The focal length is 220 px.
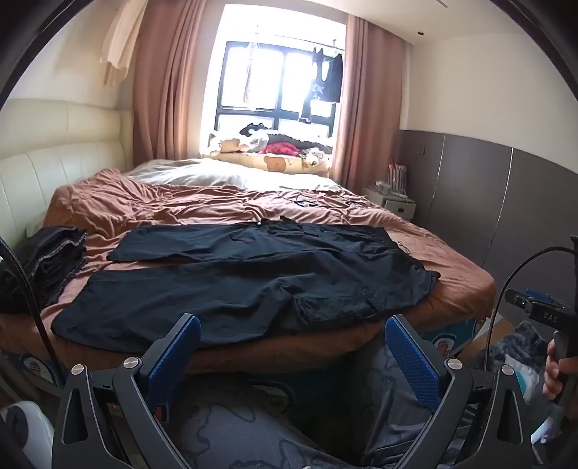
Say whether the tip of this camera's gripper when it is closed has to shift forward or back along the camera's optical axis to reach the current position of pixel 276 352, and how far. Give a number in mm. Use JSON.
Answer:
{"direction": "forward", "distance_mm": 192}

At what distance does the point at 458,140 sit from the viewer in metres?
1.253

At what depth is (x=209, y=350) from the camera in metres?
0.291

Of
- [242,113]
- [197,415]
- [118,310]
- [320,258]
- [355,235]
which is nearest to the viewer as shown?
[197,415]

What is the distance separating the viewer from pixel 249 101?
91.25 inches

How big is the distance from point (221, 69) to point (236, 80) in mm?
286

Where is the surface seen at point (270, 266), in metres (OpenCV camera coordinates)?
(-0.046, 0.038, 0.510)

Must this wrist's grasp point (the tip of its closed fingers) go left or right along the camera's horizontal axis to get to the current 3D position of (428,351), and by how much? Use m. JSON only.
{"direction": "right", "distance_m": 0.058}

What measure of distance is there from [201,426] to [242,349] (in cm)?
13.8

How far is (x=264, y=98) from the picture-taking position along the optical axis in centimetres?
233.5

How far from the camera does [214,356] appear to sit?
0.956ft

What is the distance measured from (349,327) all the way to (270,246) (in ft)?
1.104

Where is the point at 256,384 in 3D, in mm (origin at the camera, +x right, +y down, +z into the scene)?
(-66, 262, 372)

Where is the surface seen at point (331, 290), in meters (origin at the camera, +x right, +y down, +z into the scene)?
(0.086, 0.084, 0.454)

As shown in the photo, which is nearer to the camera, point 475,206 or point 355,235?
point 355,235

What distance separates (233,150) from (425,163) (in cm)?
175.0

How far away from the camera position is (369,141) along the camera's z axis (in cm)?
184.1

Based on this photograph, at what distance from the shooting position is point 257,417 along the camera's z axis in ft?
0.776

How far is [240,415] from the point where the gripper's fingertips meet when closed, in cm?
22.2

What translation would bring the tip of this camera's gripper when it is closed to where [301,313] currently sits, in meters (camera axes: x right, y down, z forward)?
(0.019, 0.072, 0.236)

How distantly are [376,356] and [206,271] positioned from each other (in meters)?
0.386

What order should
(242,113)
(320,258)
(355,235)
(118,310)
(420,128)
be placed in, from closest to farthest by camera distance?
(118,310), (320,258), (355,235), (420,128), (242,113)

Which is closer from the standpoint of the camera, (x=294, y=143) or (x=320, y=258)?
(x=320, y=258)

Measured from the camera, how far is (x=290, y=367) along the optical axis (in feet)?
1.111

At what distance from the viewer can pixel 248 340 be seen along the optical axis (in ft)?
1.010

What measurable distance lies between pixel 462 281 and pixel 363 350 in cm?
46.1
